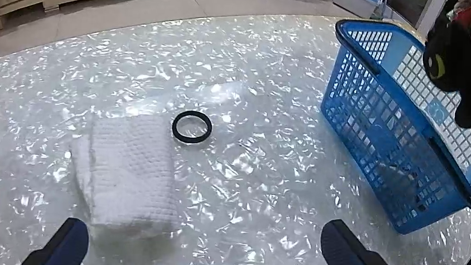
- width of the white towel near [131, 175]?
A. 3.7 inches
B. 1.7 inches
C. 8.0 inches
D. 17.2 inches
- A.
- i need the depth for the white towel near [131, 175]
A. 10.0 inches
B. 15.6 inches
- A.
